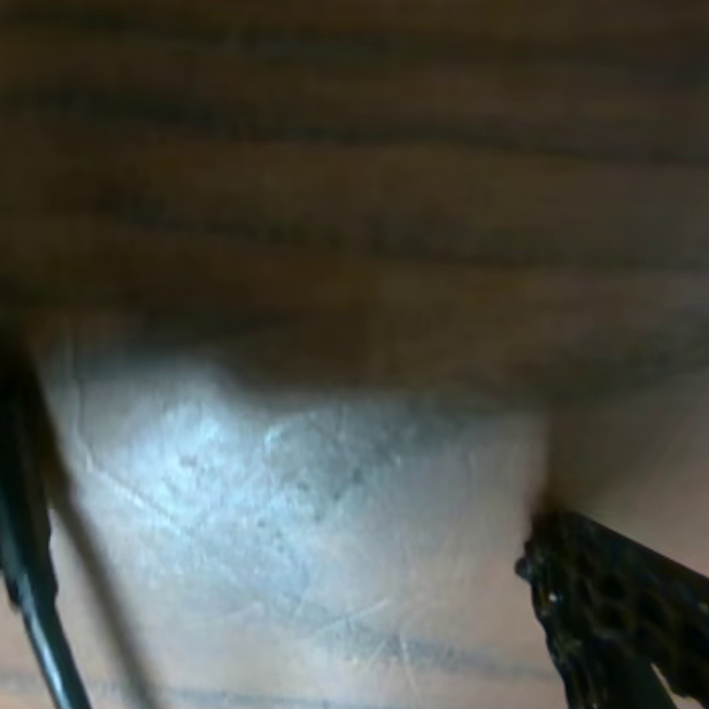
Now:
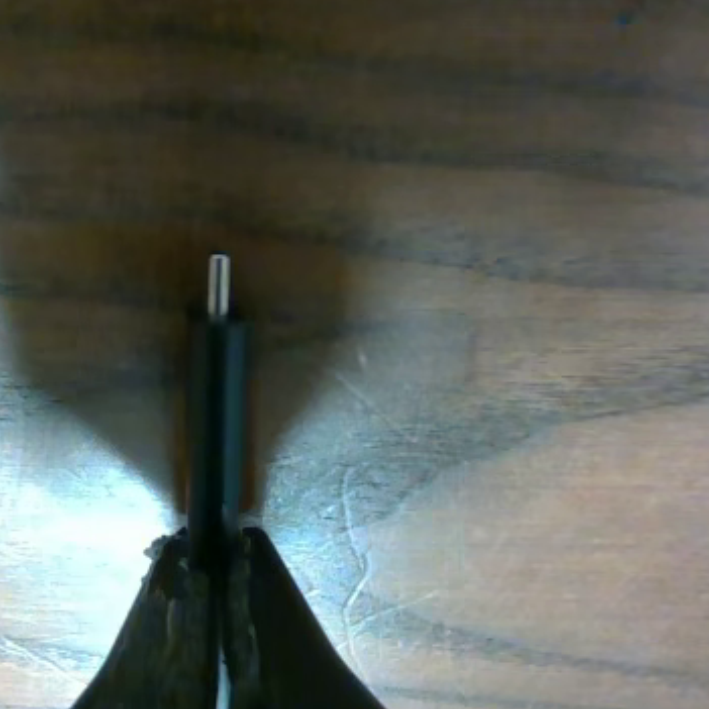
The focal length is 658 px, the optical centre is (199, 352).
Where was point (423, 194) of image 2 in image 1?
[329, 168]
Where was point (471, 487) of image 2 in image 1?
[414, 485]
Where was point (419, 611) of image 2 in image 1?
[371, 620]
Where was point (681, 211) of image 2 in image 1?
[607, 178]
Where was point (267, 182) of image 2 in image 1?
[165, 160]
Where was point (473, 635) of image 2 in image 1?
[432, 646]
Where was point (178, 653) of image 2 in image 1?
on the gripper
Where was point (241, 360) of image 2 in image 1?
moved
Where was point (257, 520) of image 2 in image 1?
moved
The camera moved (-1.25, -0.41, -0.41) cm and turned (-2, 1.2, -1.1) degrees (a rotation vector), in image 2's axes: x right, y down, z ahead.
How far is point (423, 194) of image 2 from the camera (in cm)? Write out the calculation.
In image 1: (329, 168)
Lens distortion: small
Without the rotation = (329, 168) rotated by (2, -1.2, 1.1) degrees = (320, 146)
Parallax in x = 320 - 423 = -103 px
Pixels from centre = 320 - 199 = 121 px
Depth = (focal length * move right - pixels from centre * move ahead) / parallax = (658 * (-1.25) - 121 * (-0.41)) / (-103) = (-822.5 - (-49.61)) / (-103) = -772.89 / (-103) = 7.5 cm
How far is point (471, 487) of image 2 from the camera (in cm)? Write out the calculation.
In image 1: (414, 485)
Lens distortion: small
Without the rotation = (414, 485) rotated by (2, -1.2, 1.1) degrees = (395, 464)
Parallax in x = 395 - 471 = -76 px
Pixels from centre = 395 - 199 = 196 px
Depth = (focal length * move right - pixels from centre * move ahead) / parallax = (658 * (-1.25) - 196 * (-0.41)) / (-76) = (-822.5 - (-80.36)) / (-76) = -742.14 / (-76) = 9.8 cm
